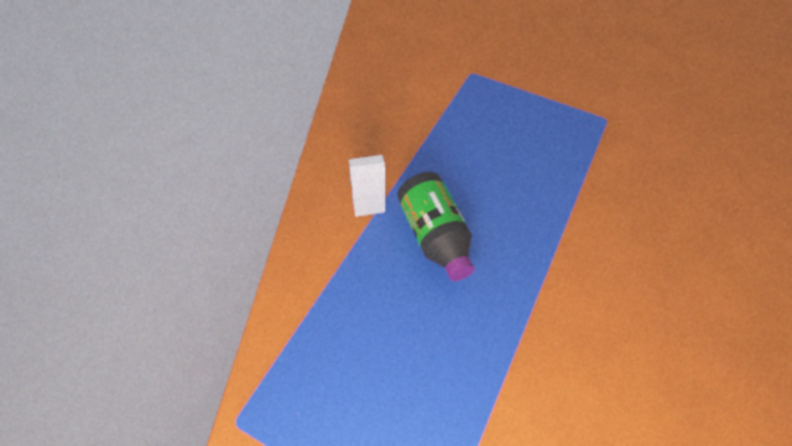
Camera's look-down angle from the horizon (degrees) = 56°
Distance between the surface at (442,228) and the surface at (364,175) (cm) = 10.7cm
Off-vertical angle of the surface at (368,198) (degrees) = 0°
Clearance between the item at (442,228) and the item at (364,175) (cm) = 1.6cm
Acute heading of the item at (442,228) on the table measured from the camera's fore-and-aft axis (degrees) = 21°
